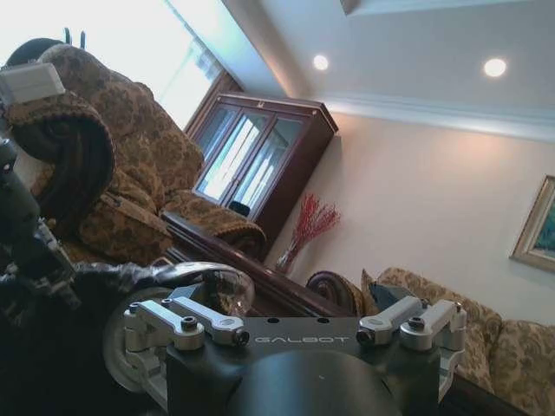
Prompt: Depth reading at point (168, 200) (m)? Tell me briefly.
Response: Measured from the camera, point (168, 200) is 1.83 m away.

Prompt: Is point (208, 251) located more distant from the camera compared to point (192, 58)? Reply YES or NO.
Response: NO

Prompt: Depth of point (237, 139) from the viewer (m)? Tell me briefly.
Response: The range from the camera to point (237, 139) is 3.50 m.

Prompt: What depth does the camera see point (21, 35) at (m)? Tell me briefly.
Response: Along the camera's viewing axis, point (21, 35) is 2.61 m out.

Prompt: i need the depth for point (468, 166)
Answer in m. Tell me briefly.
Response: Point (468, 166) lies at roughly 2.54 m from the camera.

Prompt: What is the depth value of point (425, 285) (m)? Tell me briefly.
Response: The range from the camera to point (425, 285) is 2.09 m.

